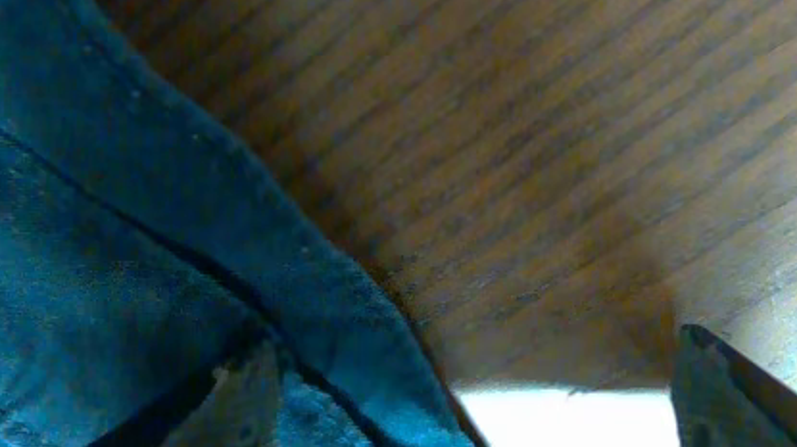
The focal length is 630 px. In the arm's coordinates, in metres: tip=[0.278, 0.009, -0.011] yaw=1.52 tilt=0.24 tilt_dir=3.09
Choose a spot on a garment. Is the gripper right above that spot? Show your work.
Garment: pixel (89, 242)
Going straight down, the gripper lands at: (469, 372)
Gap right in the picture ≈ -0.054 m
Gap up in the picture ≈ 0.022 m
Picture right, in the arm's axes = (cos(yaw), sin(yaw)) = (cos(1.52), sin(1.52)) = (0.051, 0.999)
Picture up, in the arm's axes = (-sin(yaw), cos(yaw)) = (-0.999, 0.051)
Move = gap right × picture right + gap up × picture up = -0.054 × (0.051, 0.999) + 0.022 × (-0.999, 0.051) = (-0.025, -0.053) m
Target = tip + move = (0.278, 0.009) + (-0.025, -0.053) = (0.253, -0.044) m
Distance to move = √((-0.025)² + (-0.053)²) = 0.059 m
Lined up (within 0.02 m)? 0.059 ≥ 0.02, so no
